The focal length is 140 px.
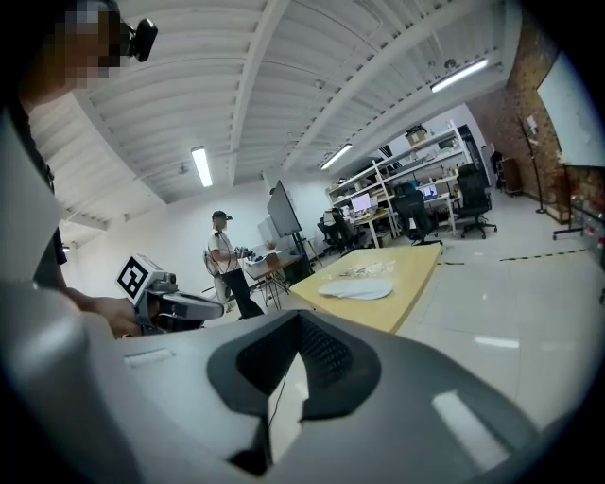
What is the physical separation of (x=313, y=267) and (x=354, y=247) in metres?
1.102

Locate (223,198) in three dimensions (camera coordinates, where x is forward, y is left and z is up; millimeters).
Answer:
(3048, 1820, 945)

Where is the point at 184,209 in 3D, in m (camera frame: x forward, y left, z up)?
(2.609, 2.566, 0.660)

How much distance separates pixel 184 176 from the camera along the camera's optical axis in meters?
2.202

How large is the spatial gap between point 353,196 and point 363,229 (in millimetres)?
1208

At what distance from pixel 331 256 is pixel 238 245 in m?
2.296

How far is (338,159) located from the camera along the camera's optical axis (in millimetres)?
4148

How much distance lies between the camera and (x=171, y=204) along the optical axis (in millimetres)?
2464

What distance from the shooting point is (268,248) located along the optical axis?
2.556m

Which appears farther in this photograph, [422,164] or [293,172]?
[293,172]

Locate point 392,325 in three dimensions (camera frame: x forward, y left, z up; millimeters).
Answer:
(283, -223, -211)

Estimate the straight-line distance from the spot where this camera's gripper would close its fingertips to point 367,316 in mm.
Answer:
361

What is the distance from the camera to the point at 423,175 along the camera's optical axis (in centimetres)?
313.4

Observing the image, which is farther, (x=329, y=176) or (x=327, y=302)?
(x=329, y=176)

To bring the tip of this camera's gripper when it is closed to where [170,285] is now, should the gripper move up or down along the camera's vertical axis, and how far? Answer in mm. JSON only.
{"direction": "down", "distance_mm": 33}

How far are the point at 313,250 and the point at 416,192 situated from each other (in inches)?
95.85

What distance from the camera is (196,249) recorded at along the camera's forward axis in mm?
2650

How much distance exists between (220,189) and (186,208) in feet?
2.940

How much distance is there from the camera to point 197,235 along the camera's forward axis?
8.819 ft

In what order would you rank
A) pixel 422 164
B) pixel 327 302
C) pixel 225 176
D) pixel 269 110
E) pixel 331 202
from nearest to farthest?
pixel 327 302 → pixel 269 110 → pixel 422 164 → pixel 225 176 → pixel 331 202

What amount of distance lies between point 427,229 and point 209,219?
3.983m

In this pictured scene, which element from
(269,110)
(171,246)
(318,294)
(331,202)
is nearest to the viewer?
(318,294)

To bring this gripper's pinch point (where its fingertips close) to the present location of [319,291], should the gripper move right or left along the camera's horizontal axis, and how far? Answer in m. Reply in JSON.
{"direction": "right", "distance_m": 0.090}

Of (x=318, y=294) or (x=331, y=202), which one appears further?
(x=331, y=202)

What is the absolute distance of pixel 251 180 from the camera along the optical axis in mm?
3441

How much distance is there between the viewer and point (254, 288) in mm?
3160

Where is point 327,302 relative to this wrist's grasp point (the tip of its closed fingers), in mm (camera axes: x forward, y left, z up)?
(411, -107, -188)
